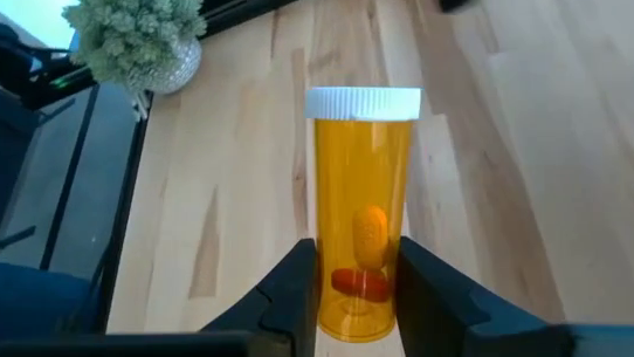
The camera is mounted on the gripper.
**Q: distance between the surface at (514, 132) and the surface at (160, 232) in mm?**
349 millimeters

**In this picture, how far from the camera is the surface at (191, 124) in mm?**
457 millimeters

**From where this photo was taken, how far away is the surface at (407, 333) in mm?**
85 millimeters

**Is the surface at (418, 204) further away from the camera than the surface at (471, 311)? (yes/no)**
yes

